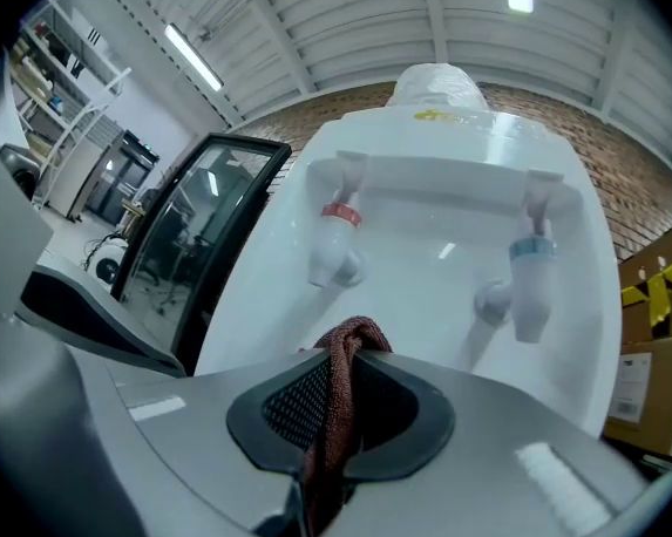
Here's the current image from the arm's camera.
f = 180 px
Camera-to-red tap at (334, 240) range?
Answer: 9.3 cm.
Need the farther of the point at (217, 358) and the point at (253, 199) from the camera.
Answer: The point at (253, 199).
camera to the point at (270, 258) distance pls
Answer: 14.5 cm.
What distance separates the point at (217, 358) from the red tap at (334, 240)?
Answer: 13.4 cm.
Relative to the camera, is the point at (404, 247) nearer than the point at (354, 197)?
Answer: No.
